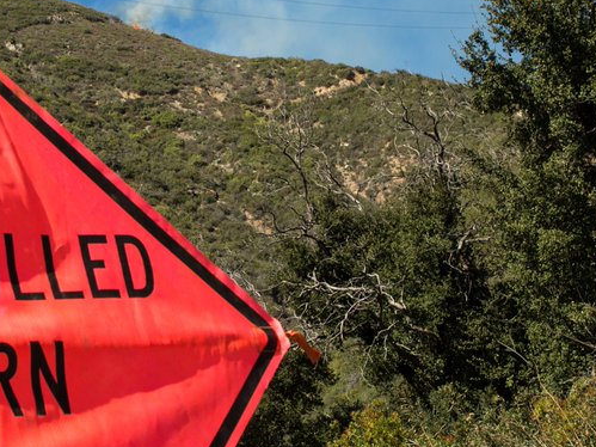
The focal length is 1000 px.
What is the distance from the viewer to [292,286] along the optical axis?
1054 inches

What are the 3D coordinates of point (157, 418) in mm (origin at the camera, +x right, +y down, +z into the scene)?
(-386, 537, 2702)

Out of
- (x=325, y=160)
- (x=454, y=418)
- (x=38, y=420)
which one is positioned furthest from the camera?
(x=325, y=160)

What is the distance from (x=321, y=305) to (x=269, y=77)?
36390 millimetres

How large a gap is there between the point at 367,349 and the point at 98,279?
80.0ft

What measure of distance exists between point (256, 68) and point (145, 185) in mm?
23065

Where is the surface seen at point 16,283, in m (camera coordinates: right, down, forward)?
(-0.76, 0.16, 2.61)

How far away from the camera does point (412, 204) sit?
2662 cm

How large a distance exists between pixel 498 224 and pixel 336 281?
4.77 meters

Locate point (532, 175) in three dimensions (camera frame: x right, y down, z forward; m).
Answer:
(5.24, -1.09, 23.44)

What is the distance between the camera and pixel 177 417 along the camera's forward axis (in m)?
2.73

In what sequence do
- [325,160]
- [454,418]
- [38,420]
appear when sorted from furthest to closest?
1. [325,160]
2. [454,418]
3. [38,420]

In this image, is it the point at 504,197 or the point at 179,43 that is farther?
the point at 179,43

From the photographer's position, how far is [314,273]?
26480 millimetres

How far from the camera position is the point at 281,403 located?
27.9 m

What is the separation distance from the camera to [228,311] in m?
2.91

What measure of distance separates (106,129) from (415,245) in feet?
87.6

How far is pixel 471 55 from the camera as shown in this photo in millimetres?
24459

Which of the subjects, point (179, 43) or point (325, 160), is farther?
point (179, 43)

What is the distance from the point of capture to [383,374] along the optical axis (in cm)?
2666

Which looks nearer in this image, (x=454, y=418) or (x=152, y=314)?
(x=152, y=314)

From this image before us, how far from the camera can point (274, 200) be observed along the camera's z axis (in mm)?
34974

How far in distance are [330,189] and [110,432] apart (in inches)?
977
